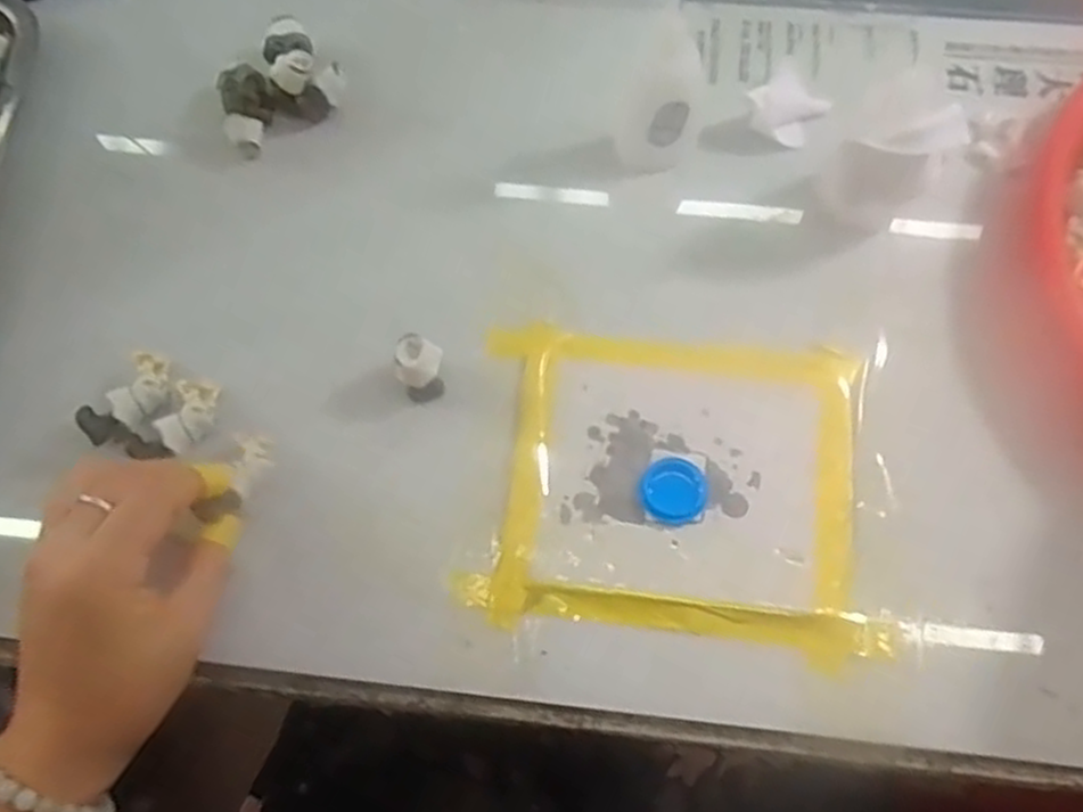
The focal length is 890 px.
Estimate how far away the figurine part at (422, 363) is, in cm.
40.6
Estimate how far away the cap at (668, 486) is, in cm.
39.2
